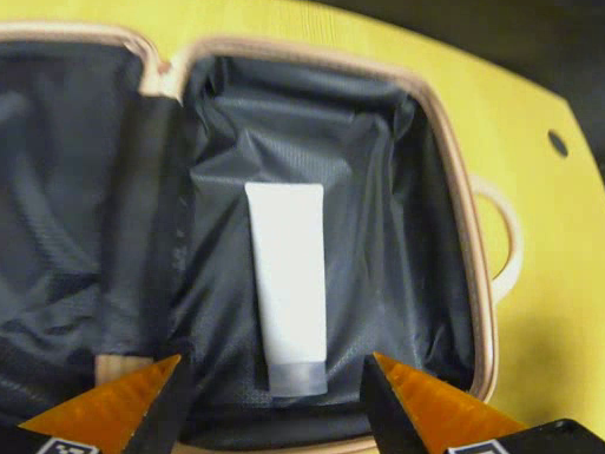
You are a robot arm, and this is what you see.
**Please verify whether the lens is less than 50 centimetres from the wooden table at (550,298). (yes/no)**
Yes.

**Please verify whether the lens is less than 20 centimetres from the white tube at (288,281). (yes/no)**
No.

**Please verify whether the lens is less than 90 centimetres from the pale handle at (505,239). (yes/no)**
Yes.

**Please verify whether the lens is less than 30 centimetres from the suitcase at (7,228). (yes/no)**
Yes.

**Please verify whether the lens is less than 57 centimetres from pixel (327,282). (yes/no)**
Yes.

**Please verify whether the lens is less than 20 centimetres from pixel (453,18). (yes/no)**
No.

